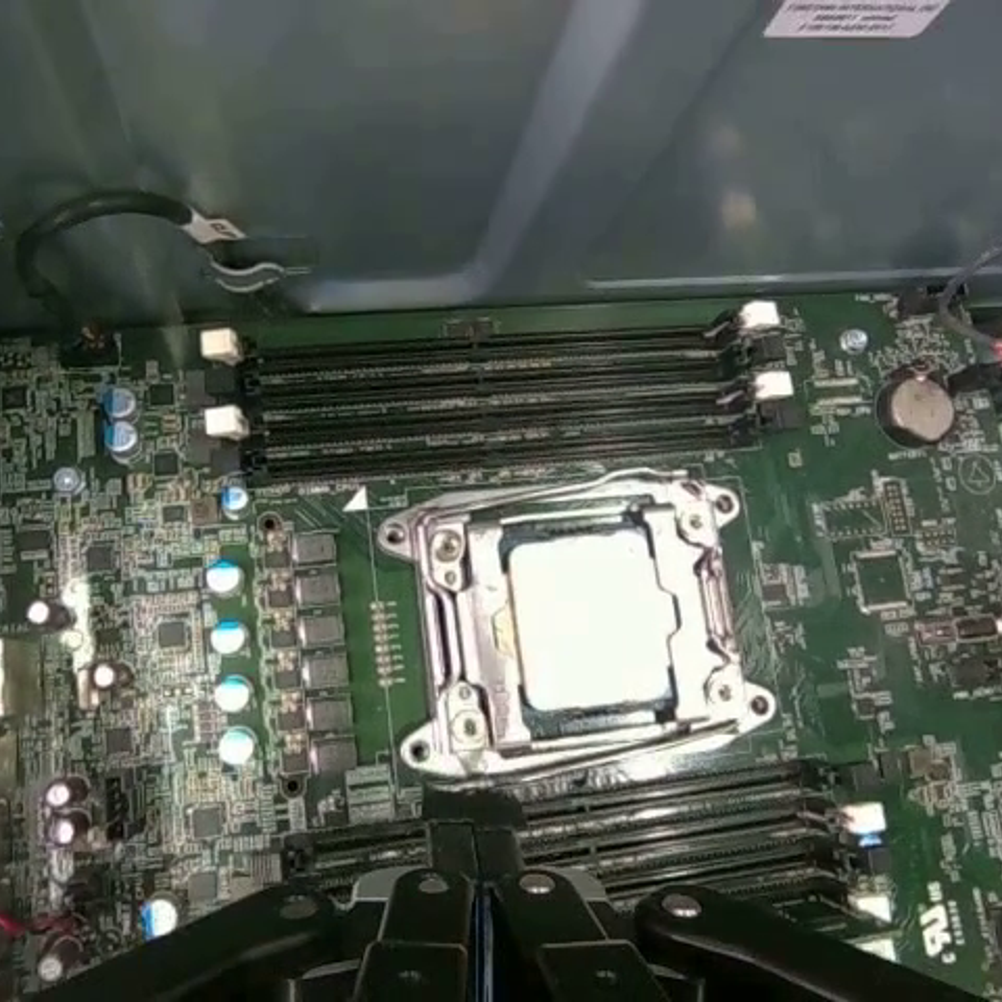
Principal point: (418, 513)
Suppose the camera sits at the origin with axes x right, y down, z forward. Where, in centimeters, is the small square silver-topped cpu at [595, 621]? [4.7, 2.8, 21.7]
